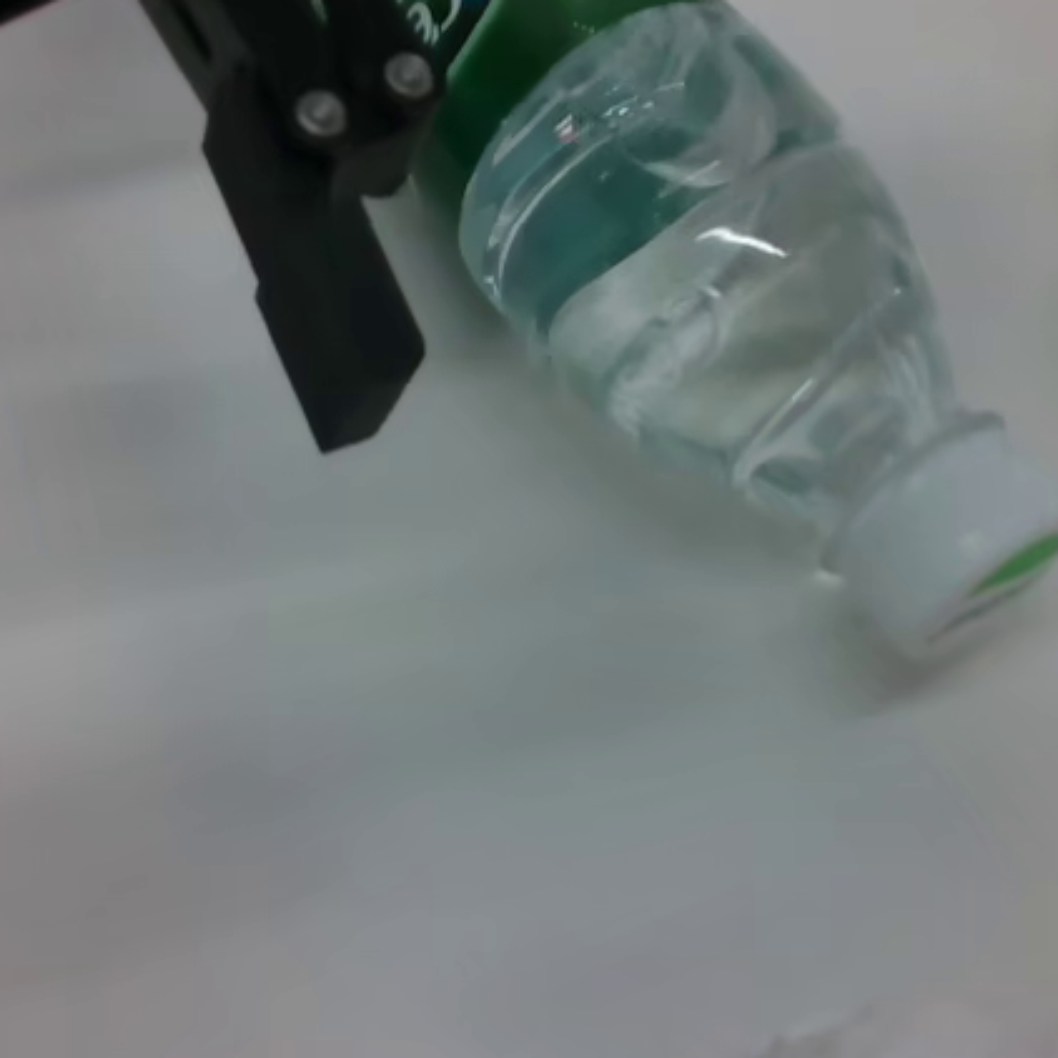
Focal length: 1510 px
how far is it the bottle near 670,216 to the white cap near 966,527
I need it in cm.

Approx. 6.0 cm

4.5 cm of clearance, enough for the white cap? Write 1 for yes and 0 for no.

1

